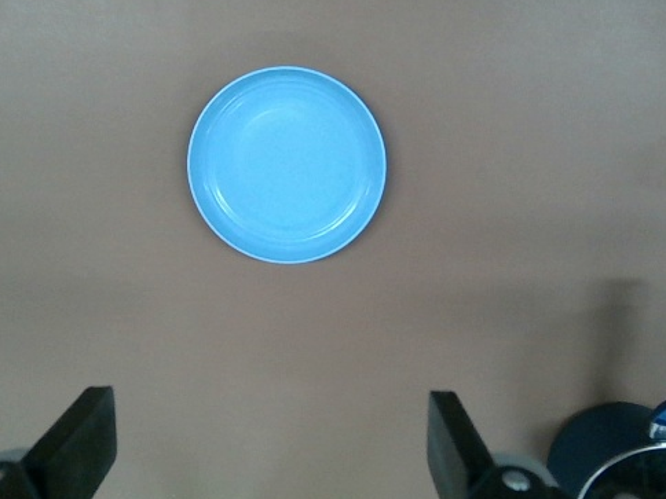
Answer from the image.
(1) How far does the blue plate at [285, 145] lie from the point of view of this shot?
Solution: Approximately 54.6 centimetres
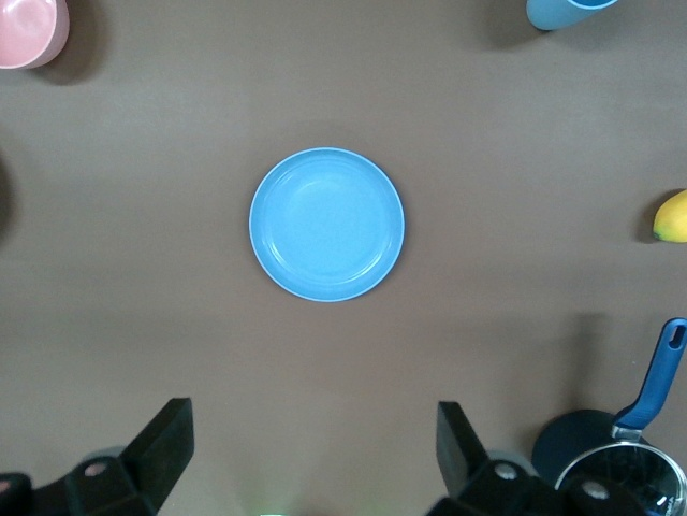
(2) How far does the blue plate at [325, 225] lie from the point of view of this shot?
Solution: Approximately 55.0 centimetres
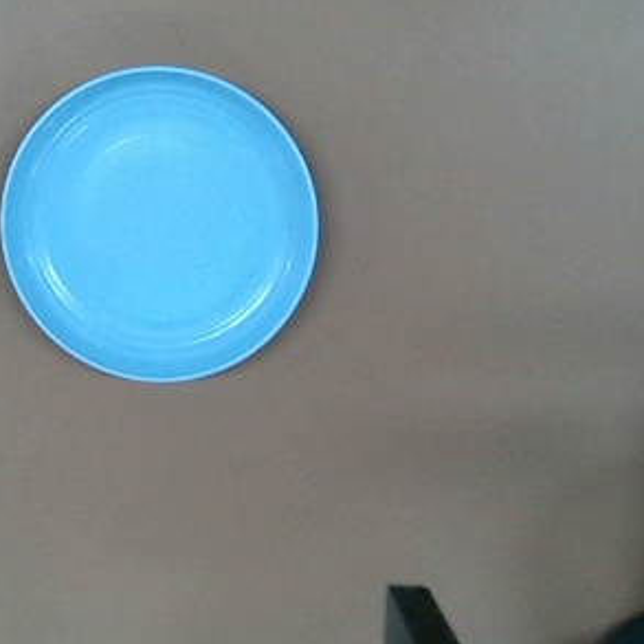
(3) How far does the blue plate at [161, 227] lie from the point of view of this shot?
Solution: Approximately 55.0 centimetres
